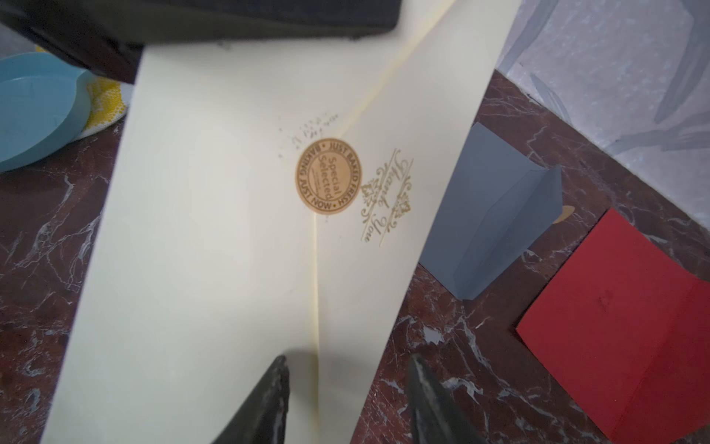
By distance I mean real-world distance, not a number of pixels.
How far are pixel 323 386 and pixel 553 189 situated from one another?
32.1 centimetres

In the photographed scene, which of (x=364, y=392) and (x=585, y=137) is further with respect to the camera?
(x=585, y=137)

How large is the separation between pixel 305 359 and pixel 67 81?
1.375ft

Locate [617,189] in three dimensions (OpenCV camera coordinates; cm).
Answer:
(36.5, -4.3, 33.5)

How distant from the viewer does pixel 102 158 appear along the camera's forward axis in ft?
0.95

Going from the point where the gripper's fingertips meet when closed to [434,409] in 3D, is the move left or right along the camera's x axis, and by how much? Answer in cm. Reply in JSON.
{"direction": "right", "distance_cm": 2.3}

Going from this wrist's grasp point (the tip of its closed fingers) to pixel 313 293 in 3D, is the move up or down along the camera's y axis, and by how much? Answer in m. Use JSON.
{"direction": "up", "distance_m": 0.027}

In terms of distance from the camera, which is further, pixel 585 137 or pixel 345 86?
pixel 585 137

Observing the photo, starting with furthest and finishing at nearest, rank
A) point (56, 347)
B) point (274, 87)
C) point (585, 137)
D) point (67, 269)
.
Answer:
1. point (585, 137)
2. point (67, 269)
3. point (56, 347)
4. point (274, 87)

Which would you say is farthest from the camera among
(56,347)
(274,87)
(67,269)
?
(67,269)

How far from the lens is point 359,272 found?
0.309 feet

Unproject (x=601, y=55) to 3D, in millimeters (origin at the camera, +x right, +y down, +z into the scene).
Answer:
(352, -216, 343)

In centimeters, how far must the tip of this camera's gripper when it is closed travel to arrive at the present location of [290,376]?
2.2

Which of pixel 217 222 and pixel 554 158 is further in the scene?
pixel 554 158

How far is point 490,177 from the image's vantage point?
1.063 ft

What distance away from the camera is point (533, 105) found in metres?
0.39

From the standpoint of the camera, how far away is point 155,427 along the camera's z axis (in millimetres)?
91

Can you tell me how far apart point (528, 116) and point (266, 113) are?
440mm

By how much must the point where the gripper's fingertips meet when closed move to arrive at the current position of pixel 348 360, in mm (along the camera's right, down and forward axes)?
(0, 0, 4)

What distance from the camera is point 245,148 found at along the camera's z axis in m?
0.08

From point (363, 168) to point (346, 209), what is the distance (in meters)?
0.01

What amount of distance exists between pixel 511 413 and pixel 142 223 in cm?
30.3

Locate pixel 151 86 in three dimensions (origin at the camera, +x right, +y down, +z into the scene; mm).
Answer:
(-52, -34, 67)

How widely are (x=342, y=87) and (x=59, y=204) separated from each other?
35.6 centimetres

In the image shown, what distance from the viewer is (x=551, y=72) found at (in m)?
0.39

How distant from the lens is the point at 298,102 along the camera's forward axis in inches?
3.18

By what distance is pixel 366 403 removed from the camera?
0.712ft
